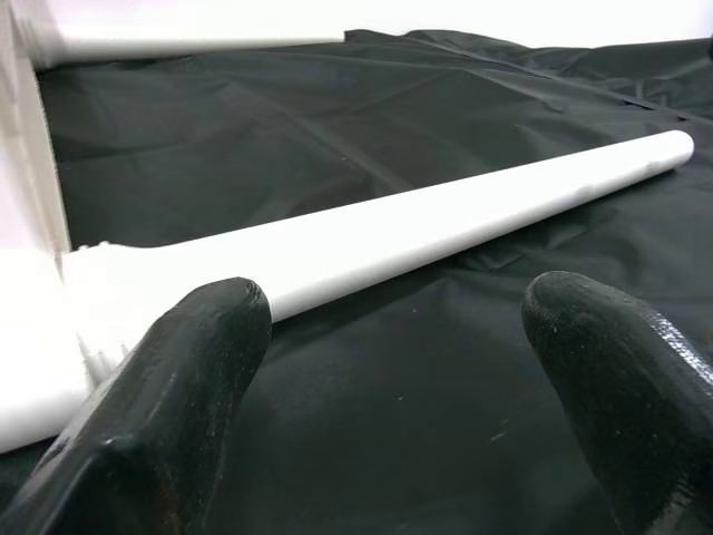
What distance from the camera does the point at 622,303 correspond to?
7.5 cm

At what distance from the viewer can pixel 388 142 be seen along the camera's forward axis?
1.124 ft

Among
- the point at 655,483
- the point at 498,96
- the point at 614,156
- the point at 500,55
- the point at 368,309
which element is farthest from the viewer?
the point at 500,55

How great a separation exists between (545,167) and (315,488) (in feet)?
0.670

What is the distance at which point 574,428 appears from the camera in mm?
83

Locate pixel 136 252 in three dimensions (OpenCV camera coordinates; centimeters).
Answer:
(-7.4, -0.5, 15.1)

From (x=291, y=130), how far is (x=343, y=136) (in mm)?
42

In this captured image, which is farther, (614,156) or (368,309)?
(614,156)

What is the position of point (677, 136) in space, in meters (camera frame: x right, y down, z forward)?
(0.220, -0.090, 0.312)

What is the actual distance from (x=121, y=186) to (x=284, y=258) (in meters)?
0.161

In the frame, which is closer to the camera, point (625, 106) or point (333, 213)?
point (333, 213)

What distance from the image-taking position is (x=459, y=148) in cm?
33.4

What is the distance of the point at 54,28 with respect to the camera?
0.467 m

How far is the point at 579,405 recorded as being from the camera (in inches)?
3.17

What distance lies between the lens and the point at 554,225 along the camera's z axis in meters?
0.252

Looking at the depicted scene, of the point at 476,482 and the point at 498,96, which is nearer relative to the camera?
the point at 476,482

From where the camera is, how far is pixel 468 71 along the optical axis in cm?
49.0

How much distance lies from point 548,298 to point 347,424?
80 mm

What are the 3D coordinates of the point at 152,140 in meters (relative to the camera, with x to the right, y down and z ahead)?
(-0.155, -0.094, 0.340)

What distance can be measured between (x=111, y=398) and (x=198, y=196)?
0.734 ft

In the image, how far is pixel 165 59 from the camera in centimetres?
52.5

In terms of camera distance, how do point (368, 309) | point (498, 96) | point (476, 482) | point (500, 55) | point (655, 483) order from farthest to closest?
1. point (500, 55)
2. point (498, 96)
3. point (368, 309)
4. point (476, 482)
5. point (655, 483)
